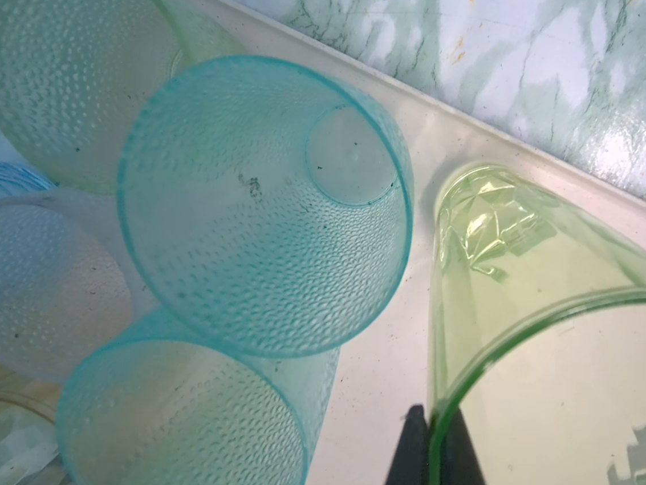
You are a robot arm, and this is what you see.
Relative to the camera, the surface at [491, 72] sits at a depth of 18.1 centimetres.
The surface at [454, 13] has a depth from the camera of 17.7 centimetres.
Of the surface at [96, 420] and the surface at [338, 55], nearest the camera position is the surface at [96, 420].
